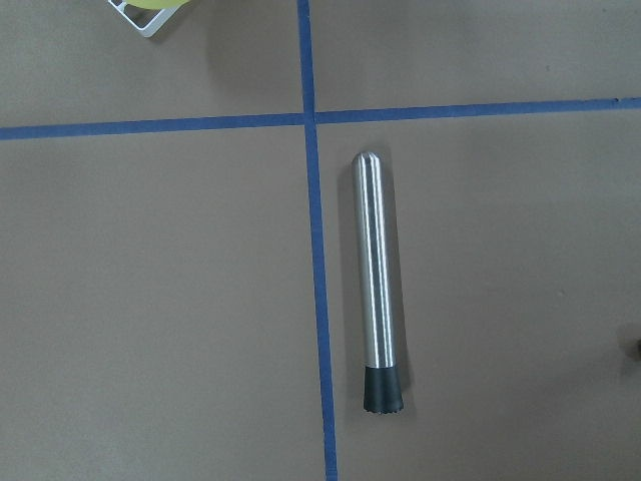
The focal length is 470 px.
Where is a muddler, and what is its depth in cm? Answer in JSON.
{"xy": [379, 291], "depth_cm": 37.6}
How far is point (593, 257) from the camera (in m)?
0.399
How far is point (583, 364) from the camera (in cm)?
39.9
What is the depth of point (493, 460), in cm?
39.6
